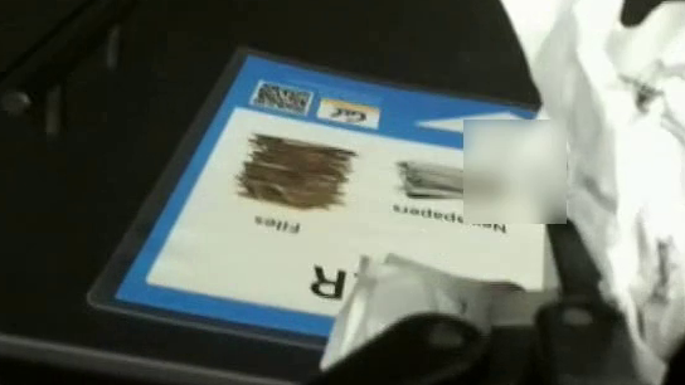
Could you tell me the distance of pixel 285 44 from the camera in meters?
0.513

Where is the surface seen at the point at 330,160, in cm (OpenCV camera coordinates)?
(-0.5, -1.4, 40.5)

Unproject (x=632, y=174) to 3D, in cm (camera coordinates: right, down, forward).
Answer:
(4.3, -0.3, 13.4)

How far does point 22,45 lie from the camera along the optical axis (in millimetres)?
457

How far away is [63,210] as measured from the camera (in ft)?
1.127

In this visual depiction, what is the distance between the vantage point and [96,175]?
0.366 meters

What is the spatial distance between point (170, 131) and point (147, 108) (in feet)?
0.074

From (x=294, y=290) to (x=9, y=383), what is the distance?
0.091 meters

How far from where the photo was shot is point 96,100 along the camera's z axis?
420 millimetres

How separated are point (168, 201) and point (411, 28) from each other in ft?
0.869

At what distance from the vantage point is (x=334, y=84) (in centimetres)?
47.6

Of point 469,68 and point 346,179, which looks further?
point 469,68

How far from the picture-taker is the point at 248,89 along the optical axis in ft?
1.487

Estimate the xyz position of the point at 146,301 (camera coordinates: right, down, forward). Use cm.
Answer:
(-6.2, 3.5, 30.6)

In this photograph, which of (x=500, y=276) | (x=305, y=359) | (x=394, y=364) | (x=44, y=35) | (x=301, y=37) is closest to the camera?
(x=394, y=364)

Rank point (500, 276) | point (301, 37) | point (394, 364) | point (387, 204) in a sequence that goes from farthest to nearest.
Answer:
point (301, 37) > point (387, 204) > point (500, 276) > point (394, 364)

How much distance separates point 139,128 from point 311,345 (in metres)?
0.150

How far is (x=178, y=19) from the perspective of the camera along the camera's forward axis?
0.520 meters

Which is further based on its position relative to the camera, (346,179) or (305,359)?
(346,179)

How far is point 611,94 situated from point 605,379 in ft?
0.167

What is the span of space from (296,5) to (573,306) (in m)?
0.474

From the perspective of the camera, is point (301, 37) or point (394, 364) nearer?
point (394, 364)

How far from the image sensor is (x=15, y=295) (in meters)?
0.300
